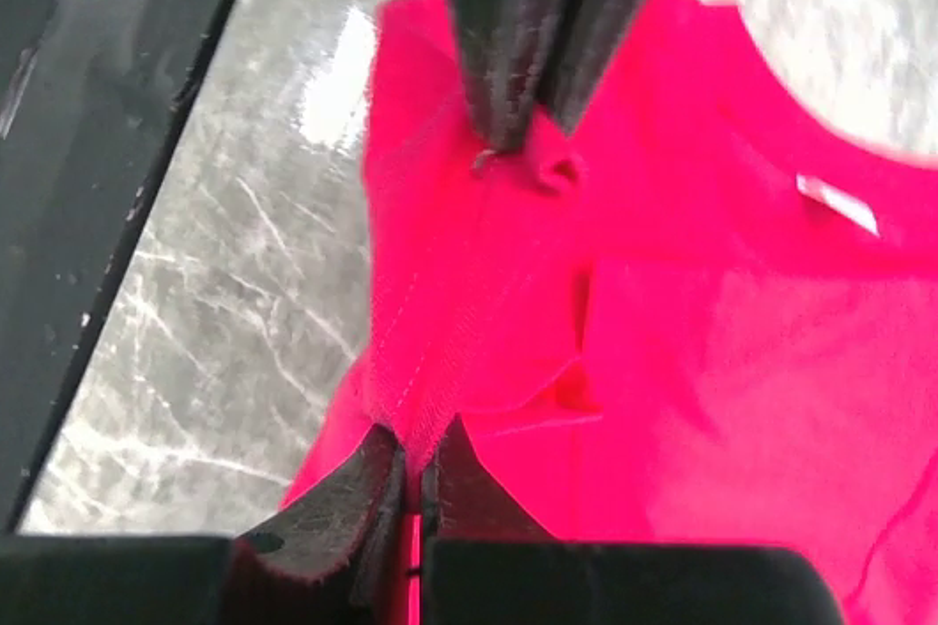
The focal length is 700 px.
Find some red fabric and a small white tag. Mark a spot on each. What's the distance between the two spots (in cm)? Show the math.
Red fabric: at (678, 353), depth ≈ 30.6 cm
Small white tag: at (813, 188), depth ≈ 30.3 cm
Offset in the image plane ≈ 9.3 cm
Depth offset = 30.6 − 30.3 = 0.3 cm
Total distance = √(offset in the image plane² + depth offset²) = √(9.3² + 0.3²) = 9.3 cm
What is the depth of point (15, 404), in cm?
31.7
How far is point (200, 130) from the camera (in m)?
0.306
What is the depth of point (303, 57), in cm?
30.3
